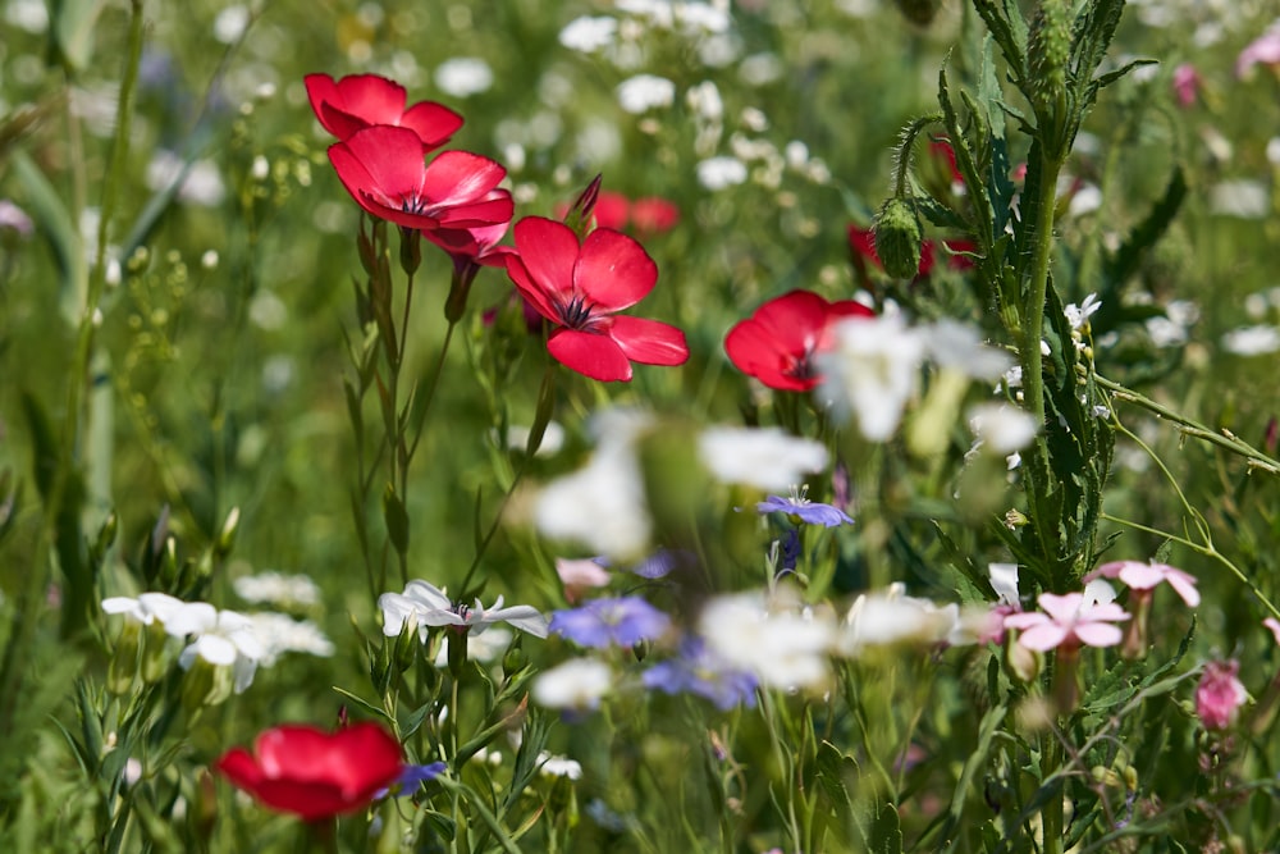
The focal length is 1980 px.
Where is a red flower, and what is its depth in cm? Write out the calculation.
Position in the image: (316, 768)
Endpoints: (222, 773), (403, 763)
Size in the image = √((403 - 222)² + (773 - 763)²) = 181 px
True size ≈ 2.5 cm
Depth = focal length × true size / size in the image = 1980 × 2.5 / 181 = 27.3 cm
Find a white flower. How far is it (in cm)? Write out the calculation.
Position in the image: (449, 612)
Endpoints: (378, 606), (545, 620)
Size in the image = √((545 - 378)² + (620 - 606)²) = 168 px
True size ≈ 2.9 cm
Depth = focal length × true size / size in the image = 1980 × 2.9 / 168 = 34.2 cm
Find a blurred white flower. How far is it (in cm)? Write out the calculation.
Position in the image: (759, 456)
Endpoints: (698, 450), (826, 464)
Size in the image = √((826 - 698)² + (464 - 450)²) = 129 px
True size ≈ 1.8 cm
Depth = focal length × true size / size in the image = 1980 × 1.8 / 129 = 27.6 cm
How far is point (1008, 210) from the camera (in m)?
0.358
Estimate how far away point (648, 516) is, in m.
0.262
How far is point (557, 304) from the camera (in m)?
0.360
